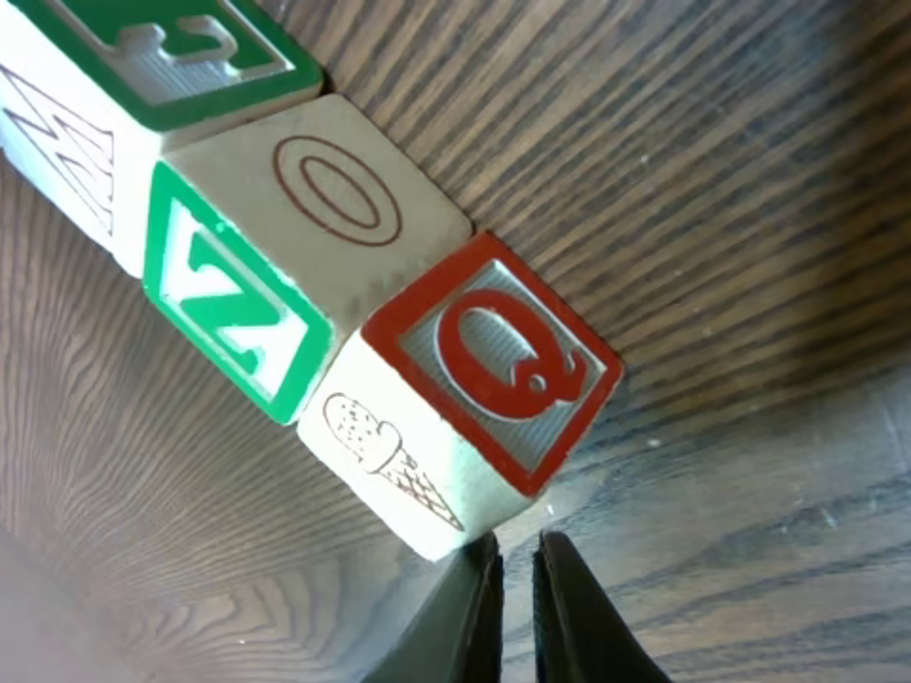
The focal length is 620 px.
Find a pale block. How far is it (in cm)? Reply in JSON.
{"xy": [471, 380], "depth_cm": 7.7}
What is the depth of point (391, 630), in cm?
20.0
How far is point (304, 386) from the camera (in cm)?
8.2
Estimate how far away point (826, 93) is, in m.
0.062
